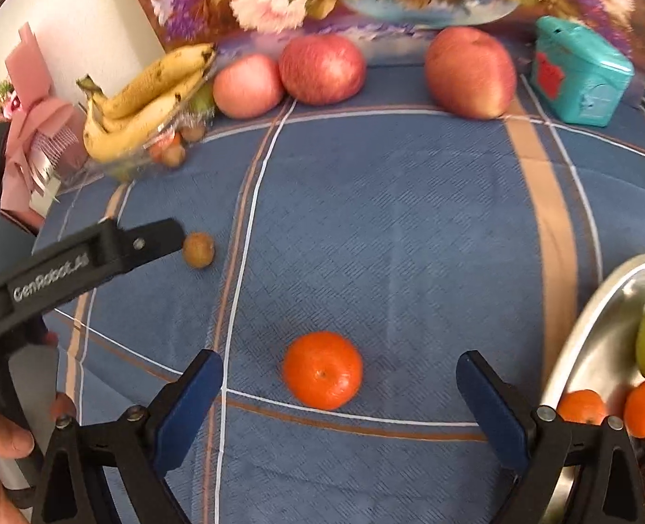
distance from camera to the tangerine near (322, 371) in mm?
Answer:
125
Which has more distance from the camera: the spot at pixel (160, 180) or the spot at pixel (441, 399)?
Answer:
spot at pixel (160, 180)
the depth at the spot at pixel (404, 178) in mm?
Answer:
176
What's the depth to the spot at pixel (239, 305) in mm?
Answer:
181
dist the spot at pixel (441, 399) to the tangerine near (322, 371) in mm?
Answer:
64
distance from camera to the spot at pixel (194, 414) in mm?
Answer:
79
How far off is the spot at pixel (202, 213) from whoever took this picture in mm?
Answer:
222
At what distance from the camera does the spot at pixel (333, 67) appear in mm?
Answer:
195
